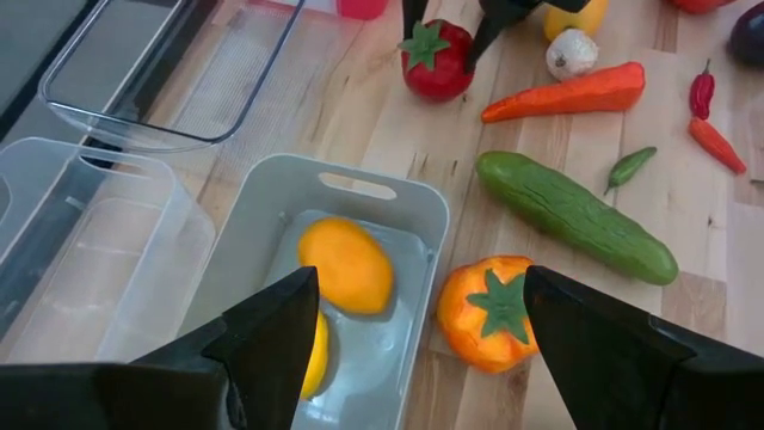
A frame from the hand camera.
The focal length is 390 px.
Q1. Going straight to the orange-yellow fruit @ (344, 263) from the orange pepper @ (488, 313), does the wrist move toward the image's right or left side?
(A) right
(B) left
A1. B

Q2. A tool is carried from the orange-yellow fruit @ (344, 263) straight over to the orange pepper @ (488, 313). Does it head right or left in the picture?
(A) right
(B) left
A2. A

